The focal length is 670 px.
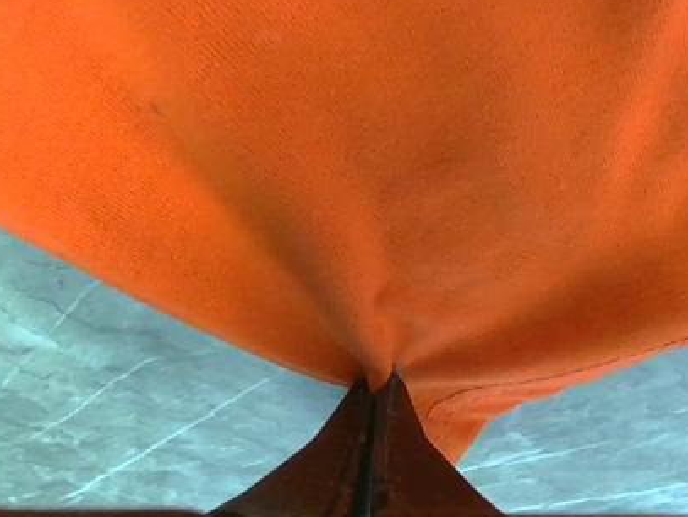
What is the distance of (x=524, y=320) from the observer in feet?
0.428

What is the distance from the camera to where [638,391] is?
17.0 centimetres

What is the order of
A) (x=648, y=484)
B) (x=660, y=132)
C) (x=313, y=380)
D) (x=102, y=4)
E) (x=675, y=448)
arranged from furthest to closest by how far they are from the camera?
1. (x=648, y=484)
2. (x=675, y=448)
3. (x=313, y=380)
4. (x=660, y=132)
5. (x=102, y=4)

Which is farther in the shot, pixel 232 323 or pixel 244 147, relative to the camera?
pixel 232 323

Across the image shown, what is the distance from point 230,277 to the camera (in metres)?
0.112

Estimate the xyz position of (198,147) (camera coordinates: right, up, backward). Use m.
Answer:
(-0.020, 0.015, -0.094)

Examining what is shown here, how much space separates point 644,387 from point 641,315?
0.047 metres

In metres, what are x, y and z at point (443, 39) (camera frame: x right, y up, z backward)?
(0.013, 0.028, -0.087)

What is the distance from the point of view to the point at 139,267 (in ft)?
0.354

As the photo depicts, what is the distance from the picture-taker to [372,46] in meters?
0.087

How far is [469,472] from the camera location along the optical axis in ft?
0.632

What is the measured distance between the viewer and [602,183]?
0.357 ft

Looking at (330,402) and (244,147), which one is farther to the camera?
(330,402)

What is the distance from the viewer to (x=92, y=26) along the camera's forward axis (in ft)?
0.263

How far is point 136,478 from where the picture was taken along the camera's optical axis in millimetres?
164

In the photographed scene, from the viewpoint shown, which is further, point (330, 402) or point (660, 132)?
point (330, 402)

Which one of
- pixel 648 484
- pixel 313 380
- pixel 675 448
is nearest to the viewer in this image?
pixel 313 380

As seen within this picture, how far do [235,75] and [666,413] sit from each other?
0.159 metres

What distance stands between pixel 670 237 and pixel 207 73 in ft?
0.288

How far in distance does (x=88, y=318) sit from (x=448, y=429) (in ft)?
0.294

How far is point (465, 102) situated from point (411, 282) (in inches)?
1.44

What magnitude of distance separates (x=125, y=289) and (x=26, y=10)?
4.6cm

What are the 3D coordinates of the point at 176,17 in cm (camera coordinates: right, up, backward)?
(-1.9, 2.7, -8.0)
